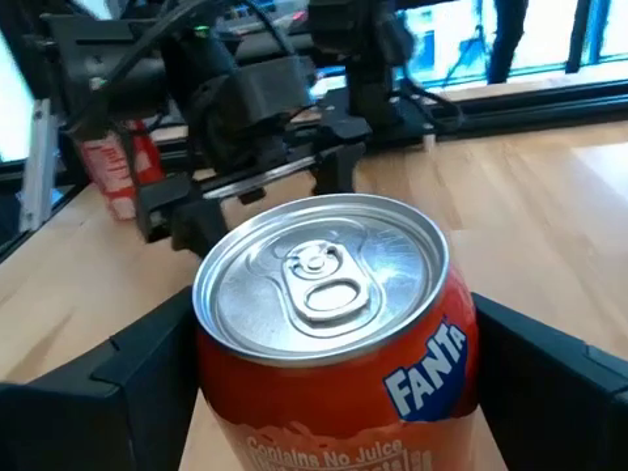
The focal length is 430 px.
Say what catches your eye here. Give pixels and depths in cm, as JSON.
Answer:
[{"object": "orange Fanta can", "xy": [325, 326], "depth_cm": 7.4}]

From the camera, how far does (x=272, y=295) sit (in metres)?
0.083

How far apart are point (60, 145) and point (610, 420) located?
562 mm

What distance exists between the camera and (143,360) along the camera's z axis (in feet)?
0.219

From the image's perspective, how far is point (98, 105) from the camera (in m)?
0.266

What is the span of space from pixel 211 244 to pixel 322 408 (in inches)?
8.35

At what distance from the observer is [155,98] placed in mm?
289

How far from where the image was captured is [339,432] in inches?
2.73

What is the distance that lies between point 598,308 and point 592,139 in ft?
0.821

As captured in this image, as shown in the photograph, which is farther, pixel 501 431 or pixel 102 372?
pixel 501 431

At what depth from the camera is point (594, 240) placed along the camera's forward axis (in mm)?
295

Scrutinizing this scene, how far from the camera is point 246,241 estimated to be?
0.098 m

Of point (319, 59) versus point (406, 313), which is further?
point (319, 59)

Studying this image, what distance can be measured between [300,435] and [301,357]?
0.045 feet

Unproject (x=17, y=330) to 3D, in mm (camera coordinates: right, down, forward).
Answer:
(-218, 70, 302)

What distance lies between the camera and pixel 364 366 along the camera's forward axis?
0.068 meters

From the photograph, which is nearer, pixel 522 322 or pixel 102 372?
pixel 102 372

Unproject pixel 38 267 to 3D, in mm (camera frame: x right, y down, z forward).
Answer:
(-250, 29, 374)
